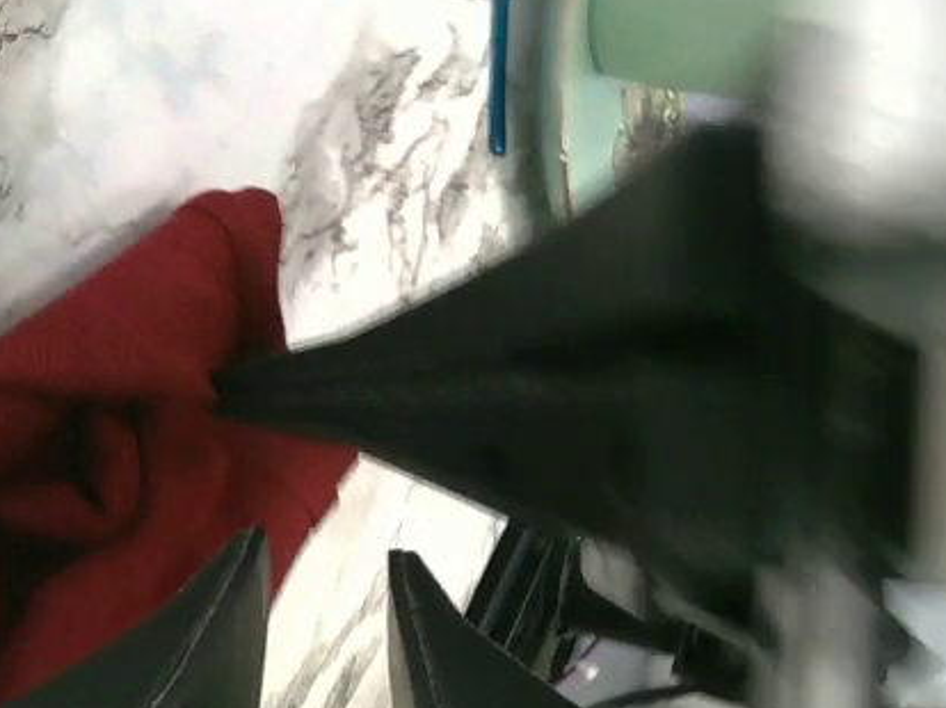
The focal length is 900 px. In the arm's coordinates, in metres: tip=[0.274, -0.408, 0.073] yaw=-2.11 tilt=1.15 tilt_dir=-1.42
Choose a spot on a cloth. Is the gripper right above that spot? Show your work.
Cloth: at (42, 492)
Going straight down, the gripper lands at: (151, 530)
Error right in the image ≈ -0.020 m
Error up in the image ≈ 0.012 m
Image right, in the arm's axes = (cos(yaw), sin(yaw)) = (cos(-2.11), sin(-2.11)) = (-0.513, -0.858)
Image up, in the arm's axes = (-sin(yaw), cos(yaw)) = (0.858, -0.513)
Move = error right * image right + error up * image up = -0.020 * (-0.513, -0.858) + 0.012 * (0.858, -0.513) = (0.021, 0.011) m
Goal = tip + move = (0.274, -0.408) + (0.021, 0.011) = (0.295, -0.397) m
Distance to move = sqrt(0.021^2 + 0.011^2) = 0.024 m
Lined up (within 0.02 m)? 0.024 >= 0.02, so no
